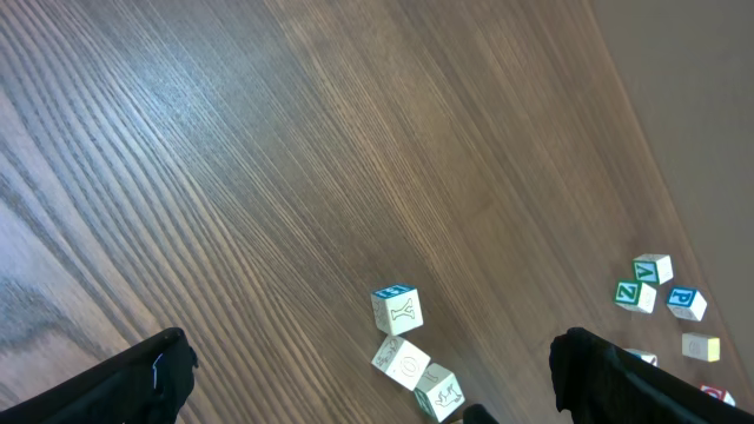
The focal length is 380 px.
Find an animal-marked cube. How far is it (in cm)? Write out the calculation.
Pixel: (396, 306)
Opposite edges: (392, 285), (401, 332)
Span in pixels = √((401 - 392)² + (332 - 285)²) = 48 px
Real span ≈ 3.9 cm
Depth = focal length · real span / span in pixels = 380 · 3.9 / 48 = 30.9 cm
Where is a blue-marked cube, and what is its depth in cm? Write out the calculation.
Pixel: (687, 304)
Opposite edges: (684, 318), (689, 289)
Span in pixels = √((689 - 684)² + (318 - 289)²) = 29 px
Real span ≈ 3.9 cm
Depth = focal length · real span / span in pixels = 380 · 3.9 / 29 = 51.1 cm
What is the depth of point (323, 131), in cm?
31.1
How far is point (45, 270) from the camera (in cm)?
23.0
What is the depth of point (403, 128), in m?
0.344
